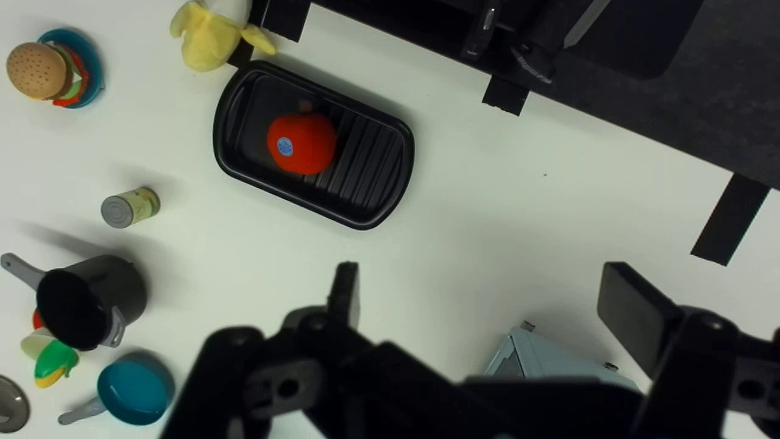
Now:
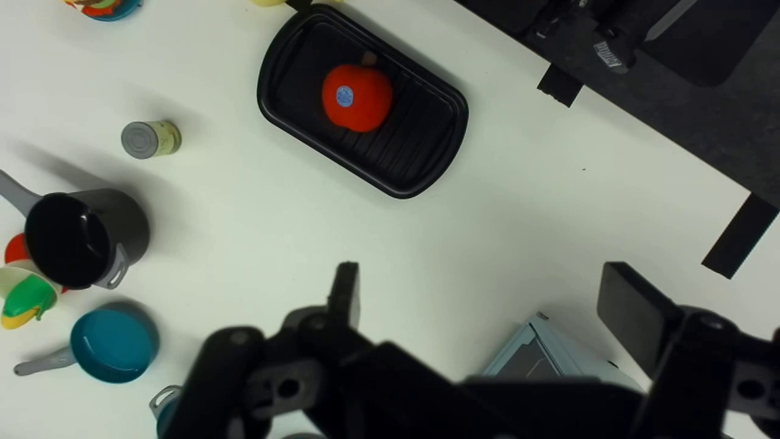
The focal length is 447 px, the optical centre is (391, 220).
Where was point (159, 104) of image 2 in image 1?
[135, 173]
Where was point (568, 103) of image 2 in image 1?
[516, 112]
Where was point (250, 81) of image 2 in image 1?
[207, 141]
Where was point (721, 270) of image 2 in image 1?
[713, 258]
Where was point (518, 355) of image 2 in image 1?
[503, 367]
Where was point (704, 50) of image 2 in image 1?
[636, 43]
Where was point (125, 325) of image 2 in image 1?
[142, 373]
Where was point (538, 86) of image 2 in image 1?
[483, 100]
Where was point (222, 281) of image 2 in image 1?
[218, 325]
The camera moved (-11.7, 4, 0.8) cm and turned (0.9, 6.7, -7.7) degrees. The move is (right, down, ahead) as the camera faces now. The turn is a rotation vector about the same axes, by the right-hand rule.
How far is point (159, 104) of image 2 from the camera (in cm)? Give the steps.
Same point in image 1: (135, 173)
Lens distortion: small
With the camera's turn undone = (135, 173) rotated by (-0.9, -6.7, 7.7) degrees = (70, 137)
Shift in x = 70 - 159 = -89 px
Pixels from centre = 70 - 391 = -321 px
Depth = (focal length * move right - pixels from centre * move ahead) / shift = (447 * (-11.7) - (-321) * 0.8) / (-89) = (-5229.9 - (-256.8)) / (-89) = -4973.1 / (-89) = 55.9 cm
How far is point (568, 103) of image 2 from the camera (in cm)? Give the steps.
Same point in image 1: (516, 112)
Lens distortion: small
With the camera's turn undone = (516, 112) rotated by (-0.9, -6.7, 7.7) degrees = (473, 136)
Shift in x = 473 - 568 = -95 px
Pixels from centre = 473 - 391 = 82 px
Depth = (focal length * move right - pixels from centre * move ahead) / shift = (447 * (-11.7) - 82 * 0.8) / (-95) = (-5229.9 - 65.6) / (-95) = -5295.5 / (-95) = 55.7 cm
